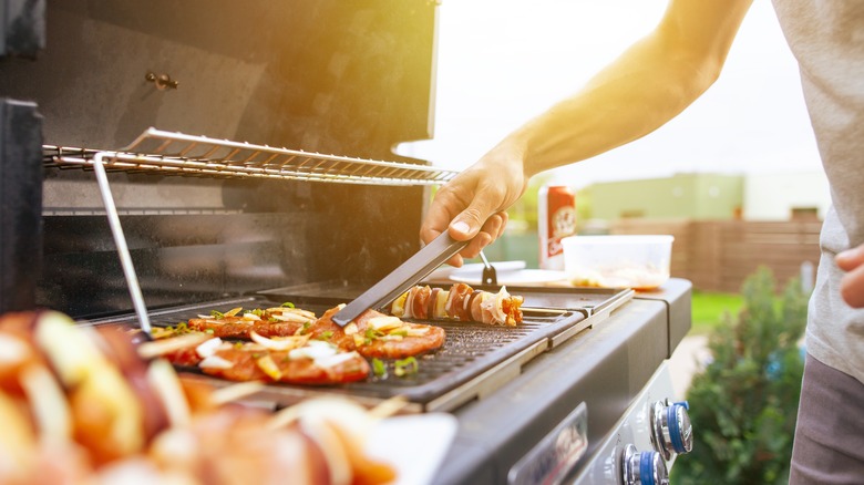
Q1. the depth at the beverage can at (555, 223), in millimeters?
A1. Around 1784 millimeters

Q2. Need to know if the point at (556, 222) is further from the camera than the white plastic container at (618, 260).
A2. Yes

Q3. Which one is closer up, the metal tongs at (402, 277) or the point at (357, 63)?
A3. The metal tongs at (402, 277)

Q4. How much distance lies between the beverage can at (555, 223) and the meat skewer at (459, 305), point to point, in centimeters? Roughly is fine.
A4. Around 61 centimeters

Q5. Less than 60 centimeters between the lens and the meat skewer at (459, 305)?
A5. No

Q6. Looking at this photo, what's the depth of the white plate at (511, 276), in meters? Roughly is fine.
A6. Around 1.56 meters

